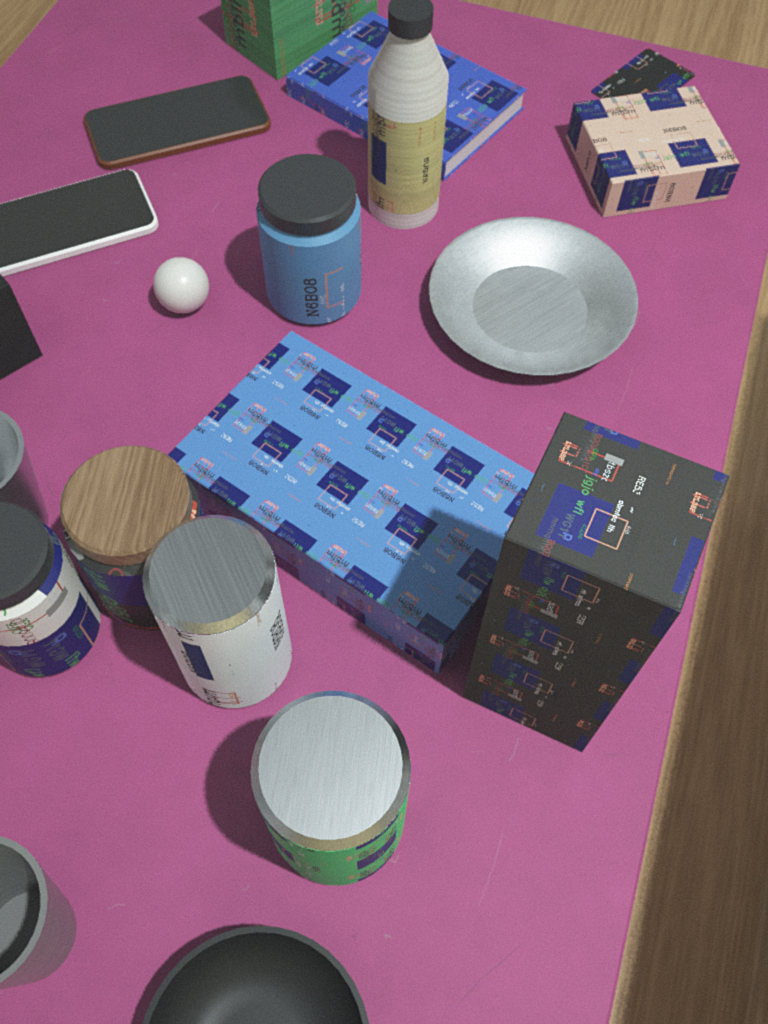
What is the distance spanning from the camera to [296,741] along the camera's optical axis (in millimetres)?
444

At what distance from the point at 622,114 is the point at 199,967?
27.03 inches

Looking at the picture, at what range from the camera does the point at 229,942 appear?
0.479 metres

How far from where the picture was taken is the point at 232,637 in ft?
1.545

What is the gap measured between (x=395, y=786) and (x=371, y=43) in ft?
2.211

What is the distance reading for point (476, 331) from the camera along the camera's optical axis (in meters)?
0.698

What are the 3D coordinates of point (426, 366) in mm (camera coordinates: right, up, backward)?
(31, 105, -691)

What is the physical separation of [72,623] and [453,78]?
56.7 cm

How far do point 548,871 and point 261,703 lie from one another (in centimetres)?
18.7

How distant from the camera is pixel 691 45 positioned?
190.6 centimetres

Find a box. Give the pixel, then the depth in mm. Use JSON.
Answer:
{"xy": [359, 494], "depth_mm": 582}

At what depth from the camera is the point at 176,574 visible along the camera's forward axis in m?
0.472

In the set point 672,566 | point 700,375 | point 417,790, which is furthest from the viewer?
point 700,375

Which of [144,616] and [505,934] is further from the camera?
[144,616]

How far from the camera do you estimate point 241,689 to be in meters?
0.534

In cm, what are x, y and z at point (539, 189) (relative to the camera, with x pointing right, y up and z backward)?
(12.7, 26.3, -78.2)

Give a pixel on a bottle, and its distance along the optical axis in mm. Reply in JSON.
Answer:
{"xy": [406, 119], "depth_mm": 669}

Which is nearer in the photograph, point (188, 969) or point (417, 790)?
point (188, 969)

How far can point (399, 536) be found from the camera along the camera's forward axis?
22.36 inches
